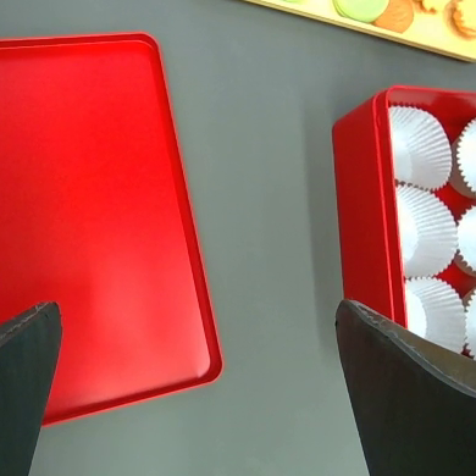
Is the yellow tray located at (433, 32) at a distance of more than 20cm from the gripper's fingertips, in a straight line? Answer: Yes
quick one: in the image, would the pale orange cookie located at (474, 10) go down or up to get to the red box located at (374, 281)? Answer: Down
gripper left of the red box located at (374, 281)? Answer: Yes
